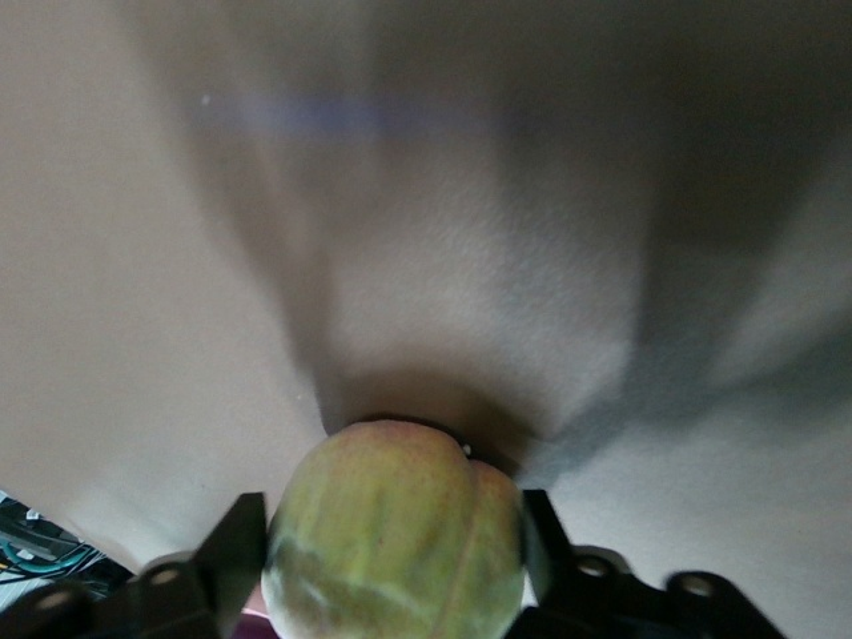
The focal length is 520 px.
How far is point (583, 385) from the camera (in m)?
0.125
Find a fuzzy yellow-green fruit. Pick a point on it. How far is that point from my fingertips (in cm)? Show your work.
Where the fingertips would meet: at (395, 509), depth ≈ 16.4 cm
Fuzzy yellow-green fruit: at (394, 545), depth ≈ 12.3 cm
Forward = object depth − fingertip depth = 12.3 − 16.4 = -4.1 cm
Right of the fingertips ≈ 0.2 cm
Down from the fingertips ≈ -0.6 cm
Total distance = √(forward² + right² + down²) = √((-4.1)² + 0.2² + (-0.6)²) = 4.1 cm
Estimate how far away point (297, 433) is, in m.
0.202
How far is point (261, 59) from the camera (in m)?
0.090
